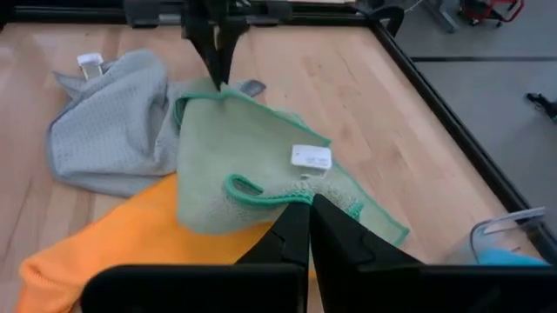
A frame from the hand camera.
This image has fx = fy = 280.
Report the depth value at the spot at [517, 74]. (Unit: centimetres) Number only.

233.2

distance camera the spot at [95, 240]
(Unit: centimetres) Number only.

28.4

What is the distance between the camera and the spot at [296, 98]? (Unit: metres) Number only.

0.479

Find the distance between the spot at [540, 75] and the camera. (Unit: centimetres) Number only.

236.9

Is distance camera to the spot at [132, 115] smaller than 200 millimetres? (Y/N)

N

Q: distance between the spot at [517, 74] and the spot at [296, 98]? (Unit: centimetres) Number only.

276.6

